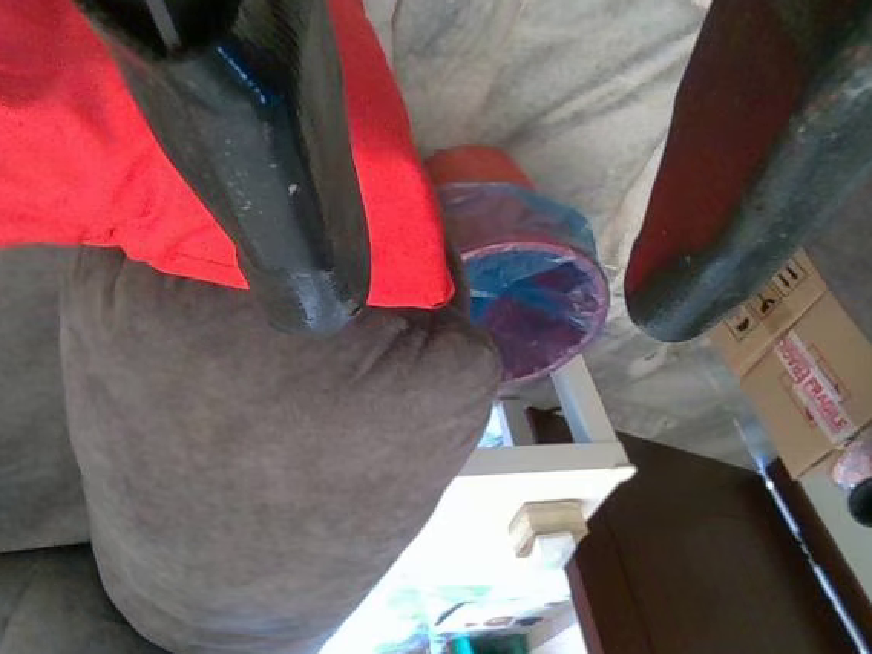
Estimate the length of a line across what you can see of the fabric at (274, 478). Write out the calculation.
True span ≈ 25.0 cm
Endpoints: (74, 444), (433, 505)
Apparent span = √((433 - 74)² + (505 - 444)²) = 364 px
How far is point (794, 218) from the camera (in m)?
0.065
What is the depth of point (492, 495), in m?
0.916
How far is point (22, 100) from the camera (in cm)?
23.5
